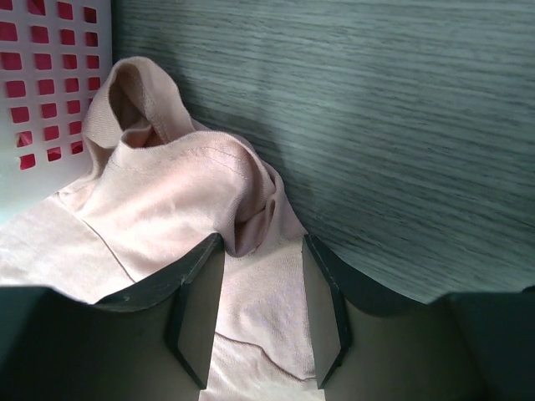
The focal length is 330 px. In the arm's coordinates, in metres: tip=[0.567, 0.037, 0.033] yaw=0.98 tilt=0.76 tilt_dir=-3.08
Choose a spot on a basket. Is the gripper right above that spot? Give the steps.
Basket: pixel (54, 42)
Spot straight below the gripper: (265, 237)
Gap right in the picture ~ -0.086 m
Gap up in the picture ~ 0.085 m
Picture right, in the arm's axes = (cos(yaw), sin(yaw)) = (cos(0.98), sin(0.98)) = (0.557, 0.830)
Picture up, in the arm's axes = (-sin(yaw), cos(yaw)) = (-0.830, 0.557)
Move = gap right * picture right + gap up * picture up = -0.086 * (0.557, 0.830) + 0.085 * (-0.830, 0.557) = (-0.118, -0.024) m
New position = tip + move = (0.567, 0.037) + (-0.118, -0.024) = (0.449, 0.013) m
Length of the move = sqrt((-0.118)**2 + (-0.024)**2) = 0.120 m
Lined up (within 0.02 m)? 0.120 >= 0.02, so no
